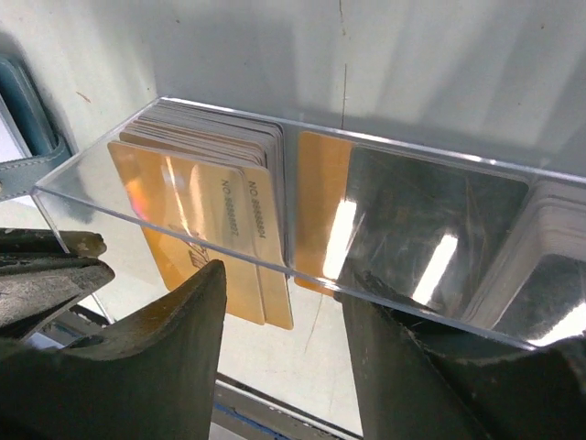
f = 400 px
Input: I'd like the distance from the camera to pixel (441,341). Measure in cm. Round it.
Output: It's 7 centimetres away.
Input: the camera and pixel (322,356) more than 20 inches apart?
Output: no
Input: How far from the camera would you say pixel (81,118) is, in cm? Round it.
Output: Pixel (81,118) sits about 19 centimetres away.
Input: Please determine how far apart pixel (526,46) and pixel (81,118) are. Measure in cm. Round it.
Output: I get 18 centimetres.
